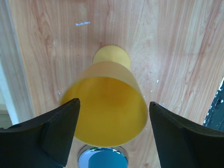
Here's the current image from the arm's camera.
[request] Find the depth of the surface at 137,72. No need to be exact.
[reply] The depth is 28 cm.
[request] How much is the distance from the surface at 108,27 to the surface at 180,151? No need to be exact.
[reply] Close to 23 cm.
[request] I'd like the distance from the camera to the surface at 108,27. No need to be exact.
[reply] Looks like 25 cm.
